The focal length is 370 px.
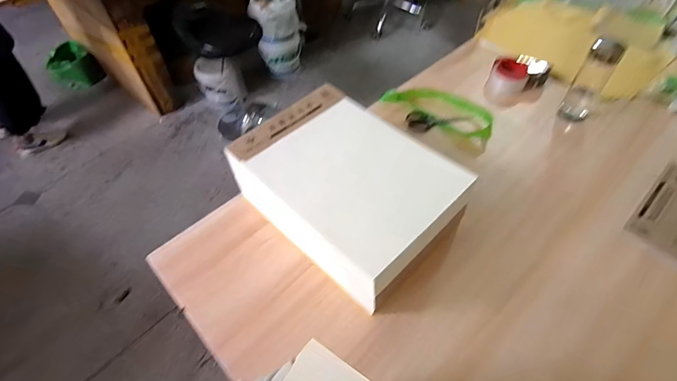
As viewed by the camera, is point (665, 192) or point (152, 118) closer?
point (665, 192)

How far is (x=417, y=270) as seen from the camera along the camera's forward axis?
678mm

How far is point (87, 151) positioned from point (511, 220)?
6.921ft

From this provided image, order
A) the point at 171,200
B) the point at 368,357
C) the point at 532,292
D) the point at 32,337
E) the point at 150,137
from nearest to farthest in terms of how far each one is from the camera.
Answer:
the point at 368,357 → the point at 532,292 → the point at 32,337 → the point at 171,200 → the point at 150,137

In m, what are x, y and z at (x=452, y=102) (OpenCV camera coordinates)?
(0.281, -0.217, 0.926)

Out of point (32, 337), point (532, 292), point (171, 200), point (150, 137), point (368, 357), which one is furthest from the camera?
point (150, 137)

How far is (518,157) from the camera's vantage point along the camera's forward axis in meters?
0.854

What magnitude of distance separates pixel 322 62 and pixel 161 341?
5.718ft

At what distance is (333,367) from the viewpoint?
1.135ft

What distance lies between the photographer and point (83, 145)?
6.618 feet

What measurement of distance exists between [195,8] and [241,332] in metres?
1.468

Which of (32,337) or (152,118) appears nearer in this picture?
(32,337)

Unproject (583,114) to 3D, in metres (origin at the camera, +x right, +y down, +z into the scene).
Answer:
(0.584, -0.180, 0.892)

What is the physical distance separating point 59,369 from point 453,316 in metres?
1.435

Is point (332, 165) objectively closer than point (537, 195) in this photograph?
Yes

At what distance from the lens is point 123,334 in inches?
55.65

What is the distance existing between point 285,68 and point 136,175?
3.400 ft

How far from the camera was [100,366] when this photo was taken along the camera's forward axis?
1.337 m

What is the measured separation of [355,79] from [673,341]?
1936 millimetres

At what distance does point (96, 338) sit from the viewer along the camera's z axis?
1.401 m

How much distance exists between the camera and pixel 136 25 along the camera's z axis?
6.031ft

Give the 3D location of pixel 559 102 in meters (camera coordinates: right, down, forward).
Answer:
(0.563, -0.225, 0.954)

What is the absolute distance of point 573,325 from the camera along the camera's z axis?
625 millimetres
